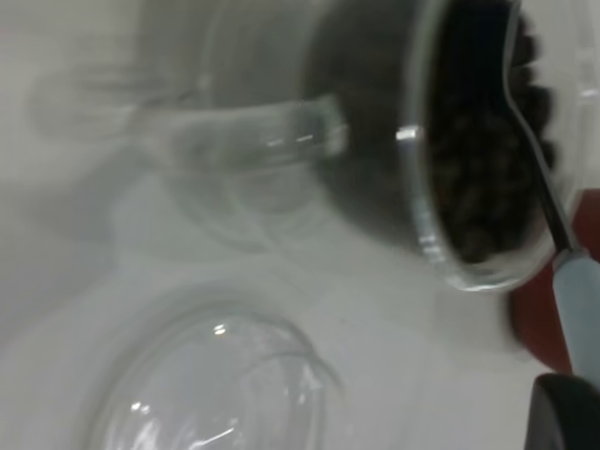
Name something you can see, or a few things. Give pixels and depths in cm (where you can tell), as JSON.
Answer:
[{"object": "blue spoon", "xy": [594, 324], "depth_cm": 12.3}, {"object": "coffee beans", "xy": [481, 160], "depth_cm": 18.3}, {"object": "cup lid", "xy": [206, 428], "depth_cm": 23.3}, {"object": "clear coffee cup", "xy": [413, 111]}]

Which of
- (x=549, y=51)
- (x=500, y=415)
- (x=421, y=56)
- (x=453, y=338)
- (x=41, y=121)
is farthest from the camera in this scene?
(x=500, y=415)

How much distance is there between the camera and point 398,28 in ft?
0.526

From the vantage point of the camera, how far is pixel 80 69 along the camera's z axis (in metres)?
0.189

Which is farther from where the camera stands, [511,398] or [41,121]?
[511,398]

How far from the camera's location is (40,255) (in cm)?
18.7

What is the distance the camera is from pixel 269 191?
241 mm

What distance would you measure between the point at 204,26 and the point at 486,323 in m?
0.210

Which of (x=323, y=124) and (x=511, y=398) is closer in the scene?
(x=323, y=124)

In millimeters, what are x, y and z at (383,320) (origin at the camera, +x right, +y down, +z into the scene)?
(32, 37, 296)

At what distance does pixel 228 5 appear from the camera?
0.714ft

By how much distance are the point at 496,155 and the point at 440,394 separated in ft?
0.579

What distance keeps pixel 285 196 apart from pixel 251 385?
0.062 meters

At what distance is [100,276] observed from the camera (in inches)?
7.89

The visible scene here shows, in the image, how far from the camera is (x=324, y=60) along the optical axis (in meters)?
0.184

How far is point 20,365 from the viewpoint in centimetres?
18.7

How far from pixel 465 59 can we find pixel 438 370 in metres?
0.191

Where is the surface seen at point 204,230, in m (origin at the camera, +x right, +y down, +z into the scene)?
(-0.028, 0.002, 0.223)
